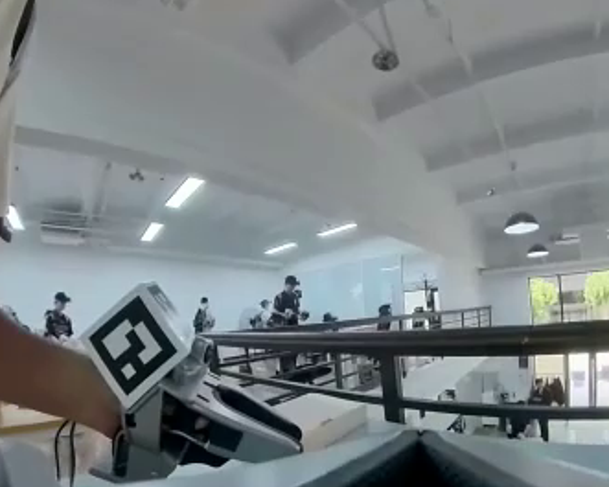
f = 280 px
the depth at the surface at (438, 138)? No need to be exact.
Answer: 4.0 metres
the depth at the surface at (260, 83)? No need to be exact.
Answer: 2.7 metres
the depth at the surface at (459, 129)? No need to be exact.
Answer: 3.7 metres
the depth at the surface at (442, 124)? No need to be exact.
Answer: 3.6 metres
